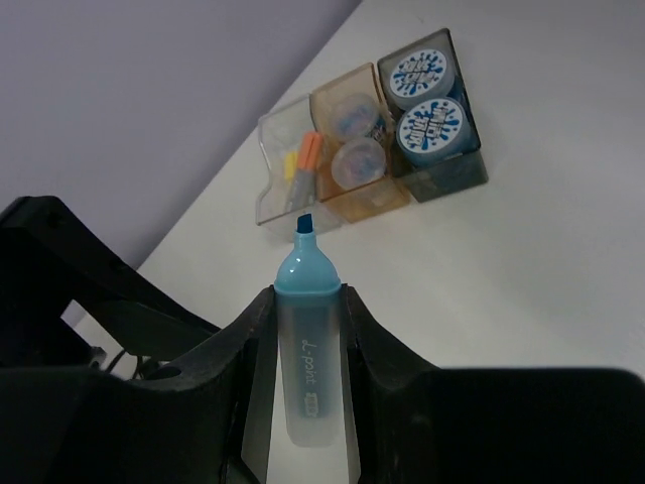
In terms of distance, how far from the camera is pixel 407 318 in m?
0.380

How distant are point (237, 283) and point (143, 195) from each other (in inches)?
8.91

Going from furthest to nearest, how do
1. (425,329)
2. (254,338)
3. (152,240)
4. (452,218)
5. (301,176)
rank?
(152,240) > (301,176) > (452,218) > (425,329) > (254,338)

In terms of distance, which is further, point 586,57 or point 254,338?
point 586,57

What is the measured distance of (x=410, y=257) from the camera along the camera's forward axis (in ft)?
1.321

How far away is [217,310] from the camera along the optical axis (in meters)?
0.514

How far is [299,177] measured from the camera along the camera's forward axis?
1.492 ft

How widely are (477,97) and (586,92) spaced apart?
10.2 centimetres

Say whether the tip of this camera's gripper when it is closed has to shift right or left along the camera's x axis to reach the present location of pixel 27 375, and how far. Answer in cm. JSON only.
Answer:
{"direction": "left", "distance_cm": 2.1}

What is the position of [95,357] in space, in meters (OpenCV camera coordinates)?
(-0.127, 0.062, 0.219)

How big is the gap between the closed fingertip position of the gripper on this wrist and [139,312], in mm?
90

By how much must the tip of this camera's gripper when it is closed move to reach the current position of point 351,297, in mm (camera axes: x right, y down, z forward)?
(14, -2, -21)

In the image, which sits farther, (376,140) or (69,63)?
(69,63)

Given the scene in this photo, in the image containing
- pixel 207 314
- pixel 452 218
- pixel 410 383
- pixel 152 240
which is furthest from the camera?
pixel 152 240

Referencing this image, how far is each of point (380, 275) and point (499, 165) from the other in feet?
0.524

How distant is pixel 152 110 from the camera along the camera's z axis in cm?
54.4

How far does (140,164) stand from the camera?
0.577m

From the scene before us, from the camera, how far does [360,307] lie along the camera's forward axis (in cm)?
12.0

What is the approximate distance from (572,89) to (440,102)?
0.136 metres

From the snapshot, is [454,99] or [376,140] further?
[376,140]

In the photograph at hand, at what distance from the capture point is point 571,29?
1.327ft

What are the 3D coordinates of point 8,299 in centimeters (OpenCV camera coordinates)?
(-12.8, 2.2, 15.9)

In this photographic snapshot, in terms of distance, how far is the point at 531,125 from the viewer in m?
0.388

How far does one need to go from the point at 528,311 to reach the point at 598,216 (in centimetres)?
9.8

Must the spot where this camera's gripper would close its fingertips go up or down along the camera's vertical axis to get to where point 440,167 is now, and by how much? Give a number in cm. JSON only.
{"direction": "up", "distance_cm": 8.9}

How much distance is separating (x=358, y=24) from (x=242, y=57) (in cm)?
17.7

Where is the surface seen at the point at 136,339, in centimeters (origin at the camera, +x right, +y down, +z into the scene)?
(-9.5, 4.8, 20.1)
